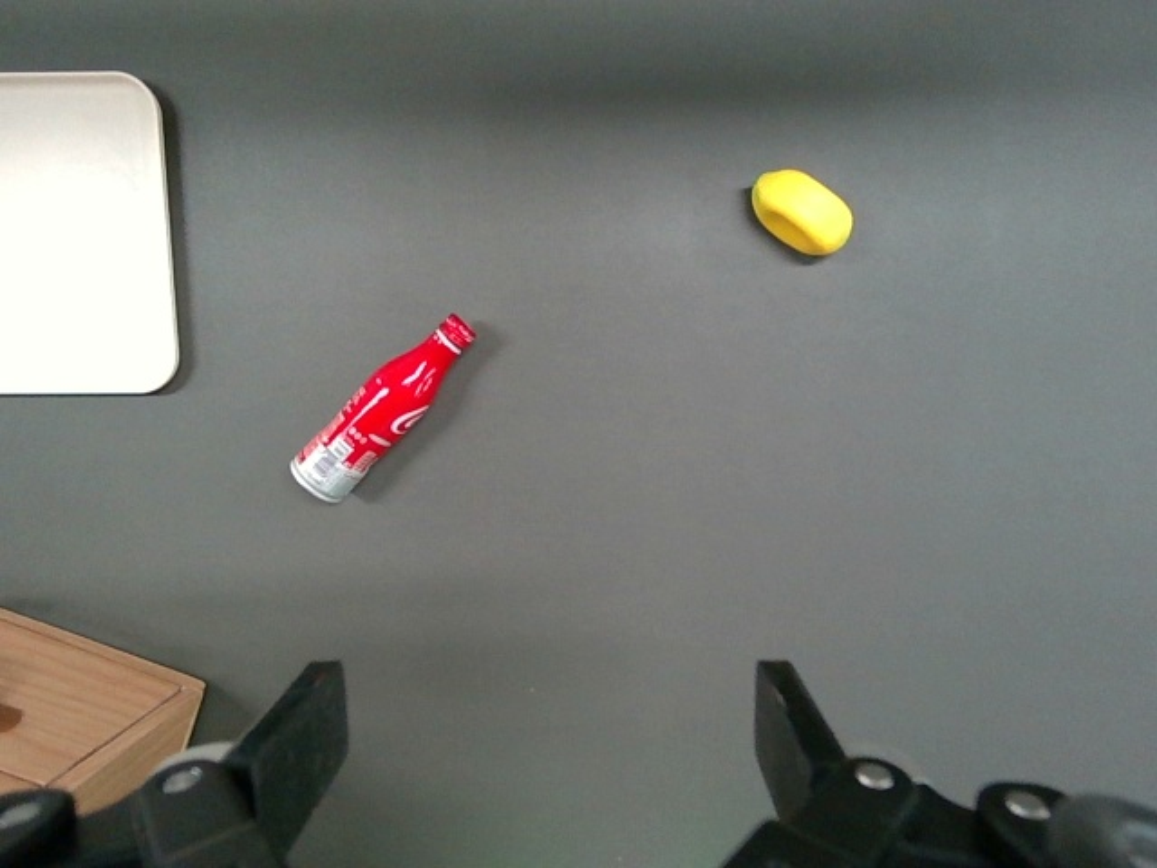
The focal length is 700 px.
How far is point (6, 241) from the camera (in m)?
0.601
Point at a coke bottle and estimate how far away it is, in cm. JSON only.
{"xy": [395, 396], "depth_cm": 56.0}
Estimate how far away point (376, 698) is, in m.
0.636
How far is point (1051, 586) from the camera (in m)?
0.616
